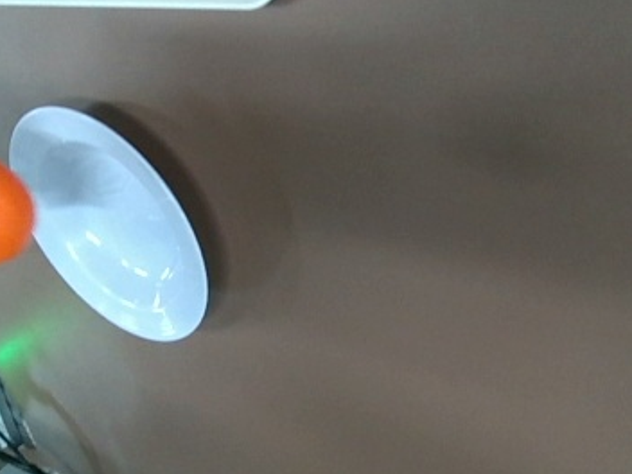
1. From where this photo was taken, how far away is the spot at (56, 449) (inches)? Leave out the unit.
41.2
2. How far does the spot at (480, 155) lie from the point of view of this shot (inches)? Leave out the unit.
15.2
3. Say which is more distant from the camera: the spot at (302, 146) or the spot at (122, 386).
spot at (122, 386)
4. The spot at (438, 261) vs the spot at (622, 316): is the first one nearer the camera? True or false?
false
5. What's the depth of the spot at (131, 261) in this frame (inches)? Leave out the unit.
25.0
